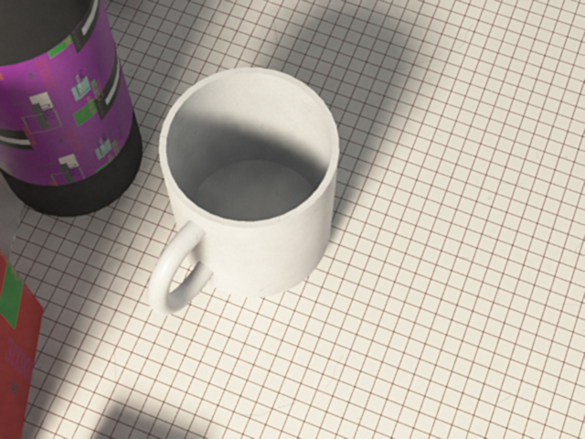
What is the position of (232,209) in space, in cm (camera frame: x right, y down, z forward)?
(-3.2, -0.5, 53.0)

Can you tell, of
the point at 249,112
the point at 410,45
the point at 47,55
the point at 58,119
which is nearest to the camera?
the point at 47,55

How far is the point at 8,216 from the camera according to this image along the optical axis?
53.0 centimetres

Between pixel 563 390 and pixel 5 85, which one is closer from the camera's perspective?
pixel 5 85

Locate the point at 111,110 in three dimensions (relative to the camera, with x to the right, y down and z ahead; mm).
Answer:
(-84, -51, 468)

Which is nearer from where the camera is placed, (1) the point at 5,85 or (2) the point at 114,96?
(1) the point at 5,85

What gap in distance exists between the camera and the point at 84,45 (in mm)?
412

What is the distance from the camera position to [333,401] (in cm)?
49.4

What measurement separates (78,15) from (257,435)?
0.715 ft

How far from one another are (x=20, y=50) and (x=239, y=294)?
0.181 metres

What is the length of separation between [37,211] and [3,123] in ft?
0.347

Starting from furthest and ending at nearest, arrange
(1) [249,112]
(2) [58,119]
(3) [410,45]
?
(3) [410,45] > (1) [249,112] > (2) [58,119]

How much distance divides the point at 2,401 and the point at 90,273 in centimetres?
9.2

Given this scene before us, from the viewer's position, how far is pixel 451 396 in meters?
0.496

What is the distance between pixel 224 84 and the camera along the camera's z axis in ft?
1.521

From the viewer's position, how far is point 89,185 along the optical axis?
0.502 meters

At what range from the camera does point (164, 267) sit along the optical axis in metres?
0.438

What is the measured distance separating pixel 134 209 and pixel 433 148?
165 mm

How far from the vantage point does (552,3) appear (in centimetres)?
58.6

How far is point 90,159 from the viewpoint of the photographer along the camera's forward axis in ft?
1.581

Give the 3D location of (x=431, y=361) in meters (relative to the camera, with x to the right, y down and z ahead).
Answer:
(0.070, 0.071, 0.503)

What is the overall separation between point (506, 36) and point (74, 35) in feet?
0.907

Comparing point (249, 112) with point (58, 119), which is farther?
point (249, 112)
